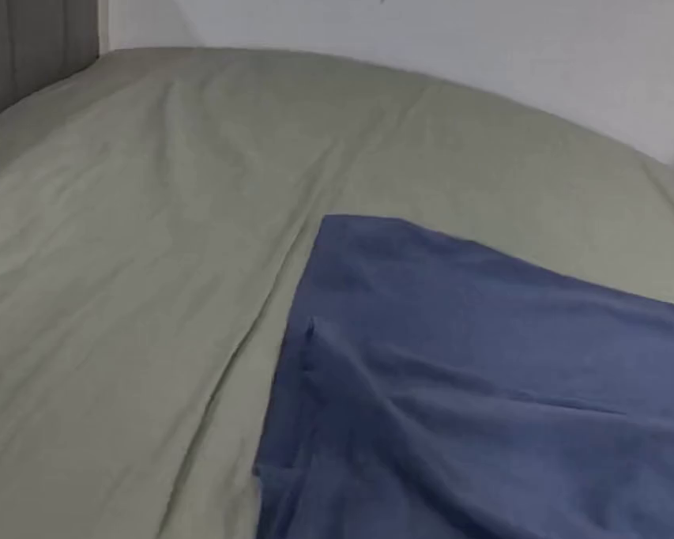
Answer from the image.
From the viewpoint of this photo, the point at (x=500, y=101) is 868 mm away.
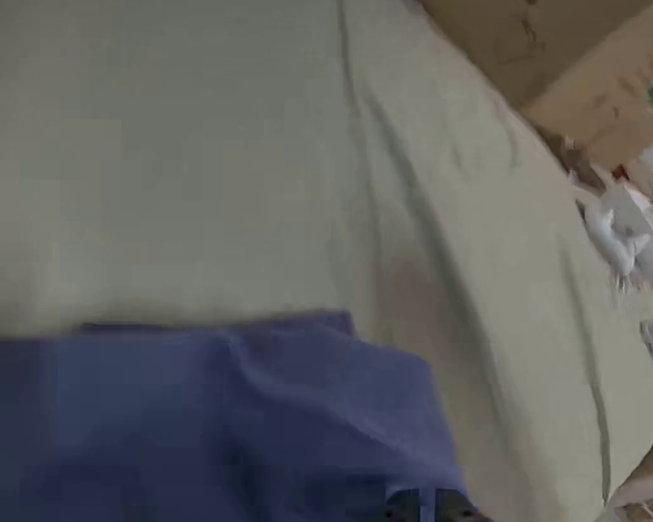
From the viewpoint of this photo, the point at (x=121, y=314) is 155 mm away.
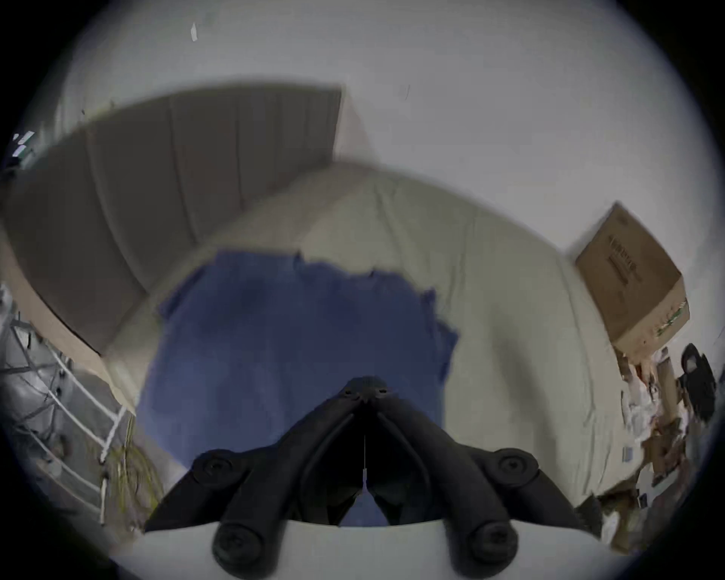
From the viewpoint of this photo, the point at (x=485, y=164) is 759 mm away.
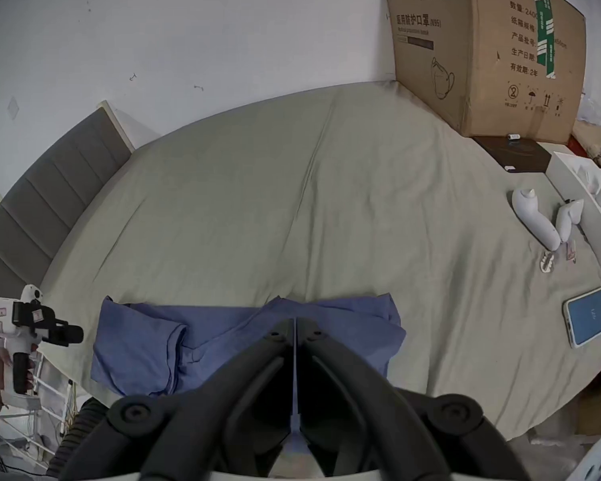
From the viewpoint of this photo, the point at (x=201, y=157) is 635 mm away.
